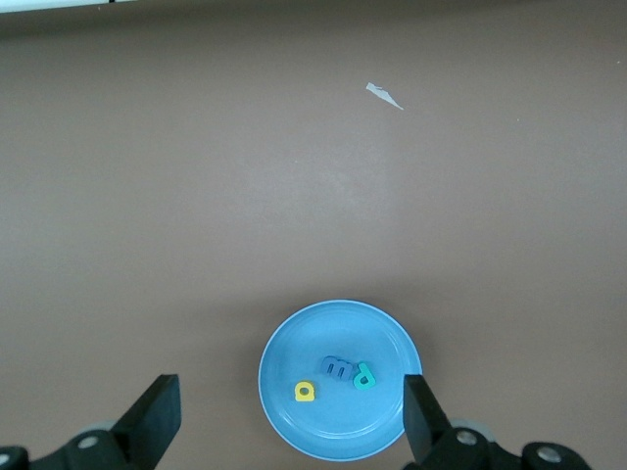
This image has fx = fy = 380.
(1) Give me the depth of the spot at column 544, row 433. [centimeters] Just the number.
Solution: 47.8
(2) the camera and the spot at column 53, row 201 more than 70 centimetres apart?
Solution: no
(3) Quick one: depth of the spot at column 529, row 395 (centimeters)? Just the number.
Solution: 47.7
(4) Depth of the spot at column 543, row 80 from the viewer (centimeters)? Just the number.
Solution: 47.2
